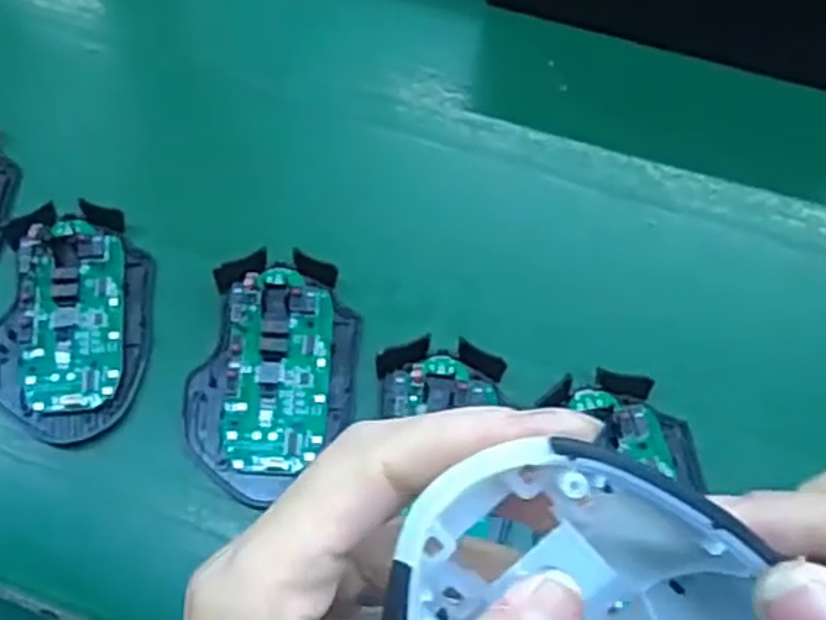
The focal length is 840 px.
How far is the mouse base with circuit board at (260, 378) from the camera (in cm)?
37.7
